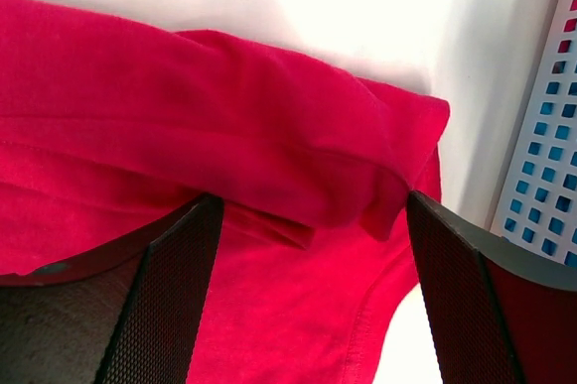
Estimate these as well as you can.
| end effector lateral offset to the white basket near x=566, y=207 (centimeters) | 11.1 to the right |
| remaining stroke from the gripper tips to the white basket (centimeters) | 0.6 |
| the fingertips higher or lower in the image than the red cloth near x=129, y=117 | lower |
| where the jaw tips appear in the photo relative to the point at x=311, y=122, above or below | below |
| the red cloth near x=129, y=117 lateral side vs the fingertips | left |
